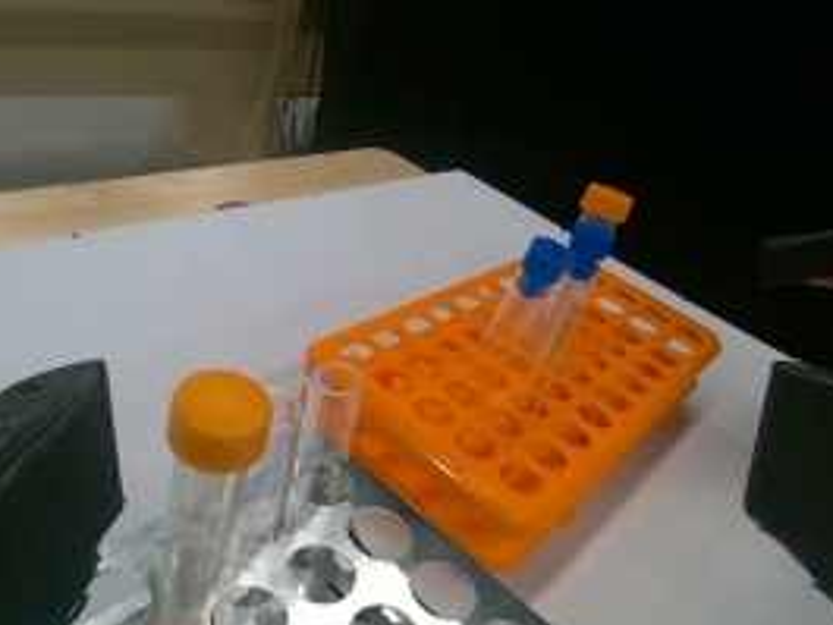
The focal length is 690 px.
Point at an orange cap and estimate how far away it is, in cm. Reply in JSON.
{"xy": [221, 416], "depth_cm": 13.8}
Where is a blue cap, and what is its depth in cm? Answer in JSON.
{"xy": [548, 255], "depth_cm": 24.9}
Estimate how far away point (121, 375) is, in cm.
32.9
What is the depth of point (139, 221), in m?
0.49
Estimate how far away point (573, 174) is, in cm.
124.0
